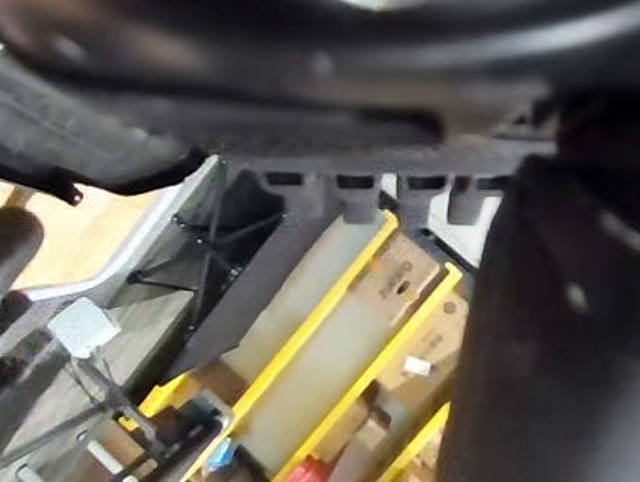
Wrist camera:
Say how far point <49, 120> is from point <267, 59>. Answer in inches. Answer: roughly 16.2 inches
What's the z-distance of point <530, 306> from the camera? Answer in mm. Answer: Maybe 47 millimetres.
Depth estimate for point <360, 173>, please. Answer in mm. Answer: Depth: 93 millimetres.
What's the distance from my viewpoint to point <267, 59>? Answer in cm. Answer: Around 4.8 centimetres.
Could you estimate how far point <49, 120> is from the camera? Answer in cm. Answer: I'd say 39.6 centimetres.
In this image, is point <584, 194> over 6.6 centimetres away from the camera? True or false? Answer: false
